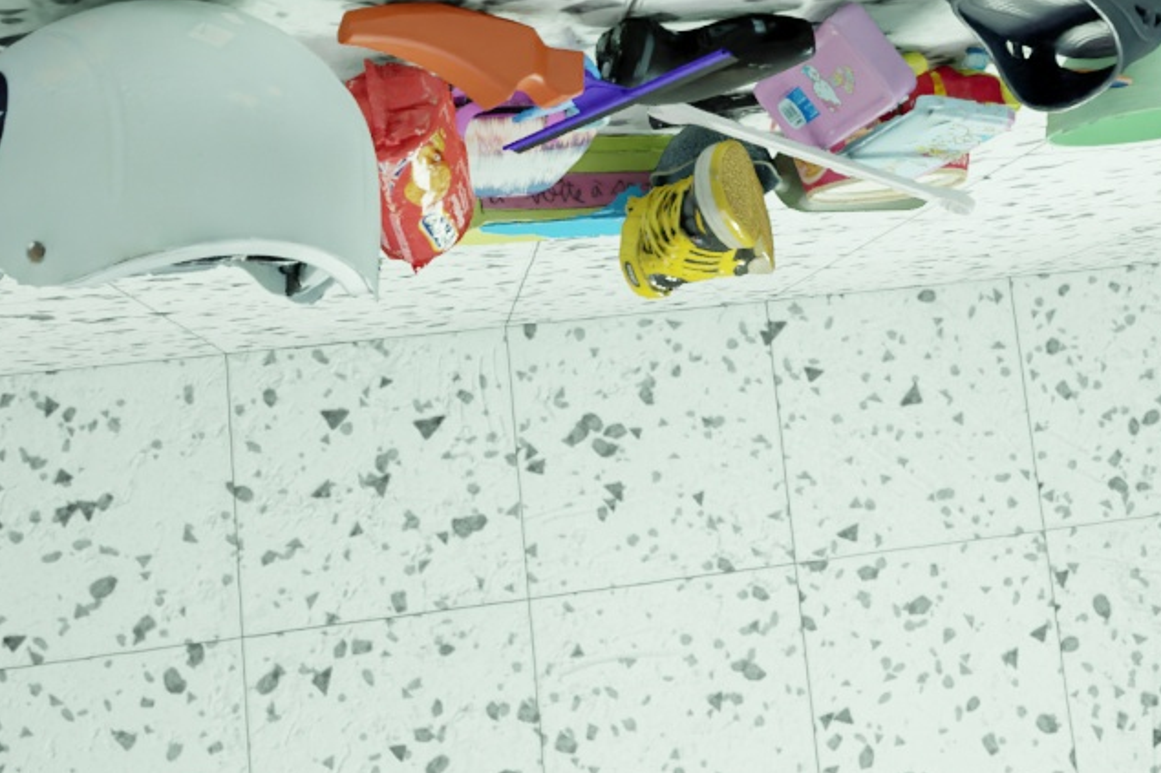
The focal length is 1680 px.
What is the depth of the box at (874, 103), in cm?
116.8
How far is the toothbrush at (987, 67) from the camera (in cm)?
121.5
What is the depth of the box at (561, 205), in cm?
145.4
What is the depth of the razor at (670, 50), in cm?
106.8
